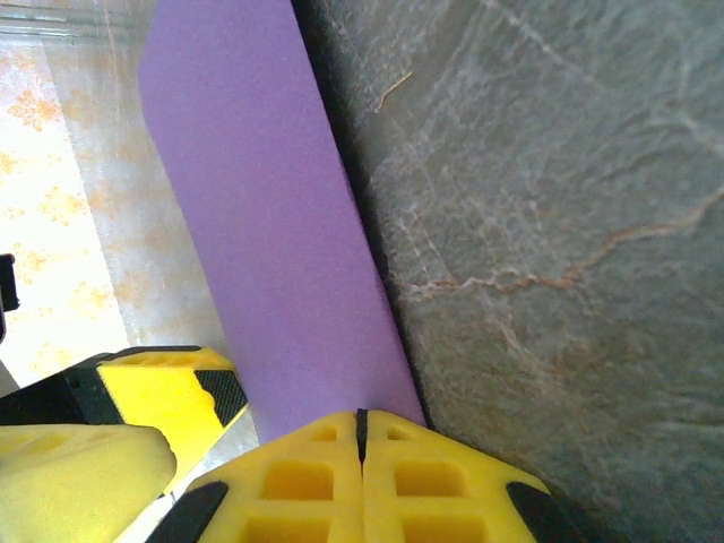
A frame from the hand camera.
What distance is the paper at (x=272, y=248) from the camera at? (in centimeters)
It's roughly 11.1 centimeters from the lens.
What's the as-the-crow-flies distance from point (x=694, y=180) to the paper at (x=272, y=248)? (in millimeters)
Approximately 89 millimeters.
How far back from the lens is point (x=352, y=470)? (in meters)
Depth: 0.068 meters.
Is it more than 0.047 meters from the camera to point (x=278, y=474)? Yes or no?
yes
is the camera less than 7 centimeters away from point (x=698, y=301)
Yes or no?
yes
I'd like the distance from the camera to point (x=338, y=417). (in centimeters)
It's roughly 8.6 centimeters from the lens.
